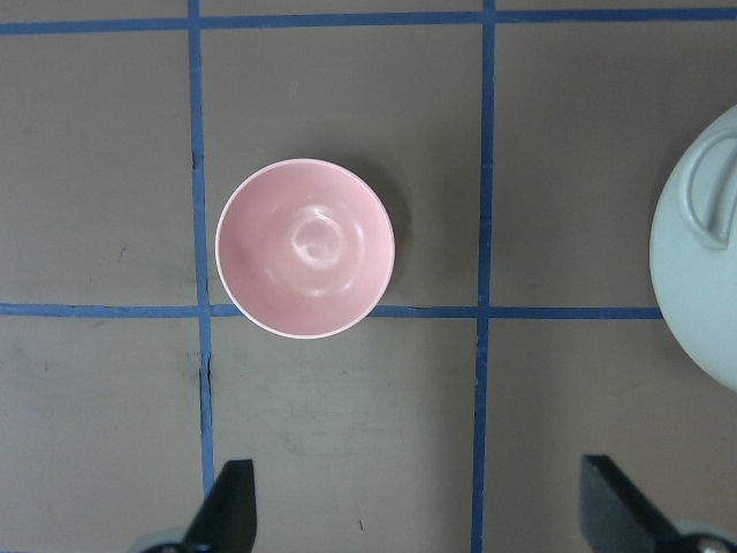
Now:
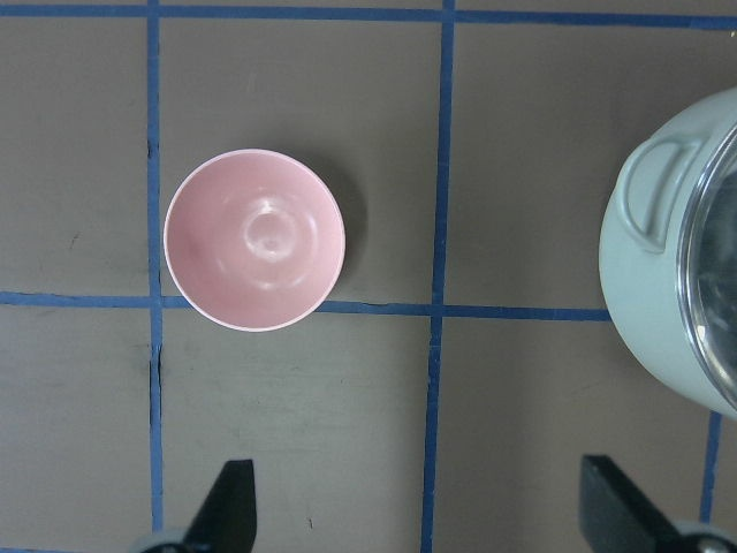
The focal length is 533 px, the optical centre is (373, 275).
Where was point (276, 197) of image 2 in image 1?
[323, 205]
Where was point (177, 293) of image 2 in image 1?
[226, 301]
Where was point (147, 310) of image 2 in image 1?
[196, 319]
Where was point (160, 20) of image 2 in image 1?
[201, 32]
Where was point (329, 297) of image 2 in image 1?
[377, 303]
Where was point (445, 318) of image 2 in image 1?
[491, 320]
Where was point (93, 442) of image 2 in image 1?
[146, 450]
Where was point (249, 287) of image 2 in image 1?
[296, 294]
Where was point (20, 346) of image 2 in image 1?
[72, 357]
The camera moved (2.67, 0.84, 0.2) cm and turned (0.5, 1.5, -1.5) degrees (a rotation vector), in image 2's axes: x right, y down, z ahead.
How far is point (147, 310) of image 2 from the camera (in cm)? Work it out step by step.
In image 1: (196, 319)
Lens distortion: small
With the camera's turn undone = (196, 319) rotated by (-0.5, -1.5, 1.5) degrees = (179, 319)
Shift in x = 179 - 147 = 32 px
Pixels from centre = 179 - 373 = -194 px
Depth = (focal length * move right - pixels from centre * move ahead) / shift = (533 * 2.67 - (-194) * 0.2) / 32 = (1423.11 - (-38.8)) / 32 = 1461.91 / 32 = 45.7 cm
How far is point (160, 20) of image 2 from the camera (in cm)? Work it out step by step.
In image 1: (201, 32)
Lens distortion: small
With the camera's turn undone = (201, 32) rotated by (-0.5, -1.5, 1.5) degrees = (193, 31)
Shift in x = 193 - 160 = 33 px
Pixels from centre = 193 - 373 = -180 px
Depth = (focal length * move right - pixels from centre * move ahead) / shift = (533 * 2.67 - (-180) * 0.2) / 33 = (1423.11 - (-36)) / 33 = 1459.11 / 33 = 44.2 cm
